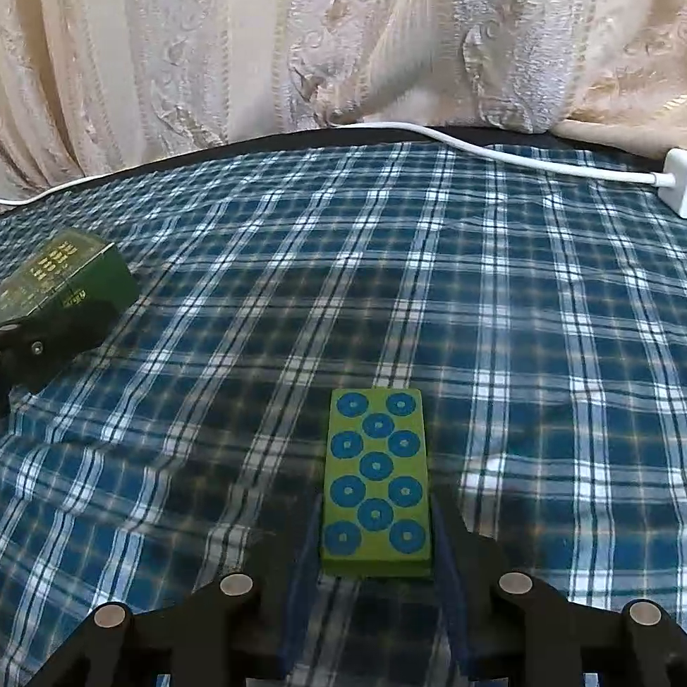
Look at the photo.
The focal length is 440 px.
Prompt: What does the lime-green block at column 375, row 485 measure across, in mm? No need to be exact.
Response: 29 millimeters

Prompt: How far does the lime-green block at column 375, row 485 lie from the point of view of this shot, in mm? No need to be exact.
Response: 117 millimeters

